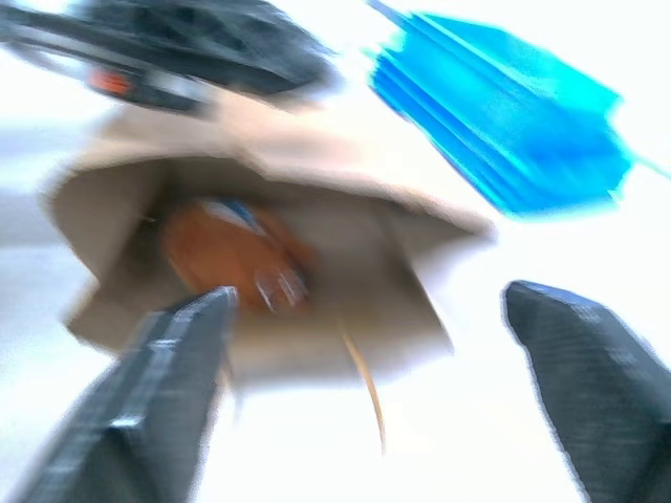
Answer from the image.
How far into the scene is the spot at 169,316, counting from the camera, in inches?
The spot at 169,316 sits about 3.0 in away.
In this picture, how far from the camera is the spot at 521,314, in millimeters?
Looks like 96 mm.
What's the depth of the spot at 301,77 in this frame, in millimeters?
Its depth is about 132 mm.
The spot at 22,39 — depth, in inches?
It's roughly 5.0 in from the lens.
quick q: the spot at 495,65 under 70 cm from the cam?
yes
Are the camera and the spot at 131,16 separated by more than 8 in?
no
